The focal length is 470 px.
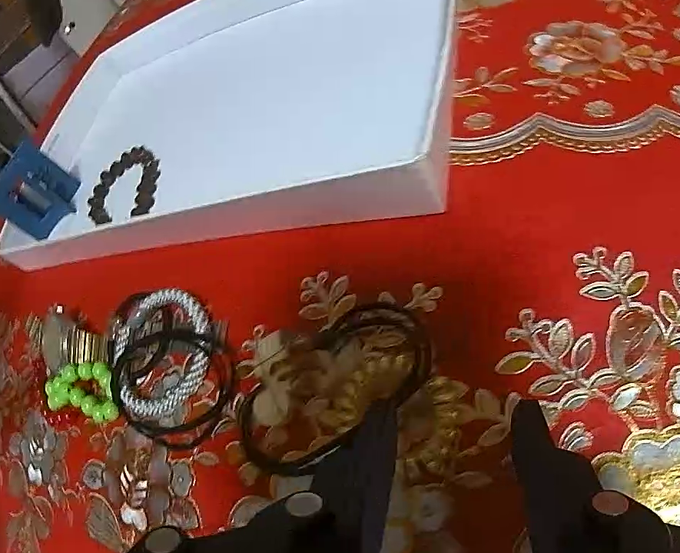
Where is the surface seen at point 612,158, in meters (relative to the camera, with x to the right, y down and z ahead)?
(0.102, -0.047, 0.155)

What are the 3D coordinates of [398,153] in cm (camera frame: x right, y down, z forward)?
(2.4, -5.2, 19.6)

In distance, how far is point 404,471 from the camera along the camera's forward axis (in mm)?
141

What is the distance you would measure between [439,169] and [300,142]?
8.7cm

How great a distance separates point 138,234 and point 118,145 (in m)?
0.136

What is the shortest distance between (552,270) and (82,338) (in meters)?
0.229

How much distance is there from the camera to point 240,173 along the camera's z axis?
0.769 feet

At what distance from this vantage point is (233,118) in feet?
0.855

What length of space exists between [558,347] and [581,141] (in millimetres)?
85

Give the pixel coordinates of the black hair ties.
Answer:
(347,387)

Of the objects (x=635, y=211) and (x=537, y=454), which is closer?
(x=537, y=454)

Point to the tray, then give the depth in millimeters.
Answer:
[301, 210], 186 millimeters

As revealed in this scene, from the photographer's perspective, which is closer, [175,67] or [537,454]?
[537,454]

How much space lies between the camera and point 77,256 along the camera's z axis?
0.272 m

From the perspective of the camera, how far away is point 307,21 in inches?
11.20

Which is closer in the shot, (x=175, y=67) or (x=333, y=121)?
(x=333, y=121)

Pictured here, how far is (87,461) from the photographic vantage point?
20.6 centimetres

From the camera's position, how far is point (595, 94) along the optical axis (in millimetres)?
170

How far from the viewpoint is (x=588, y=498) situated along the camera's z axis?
7.1 cm
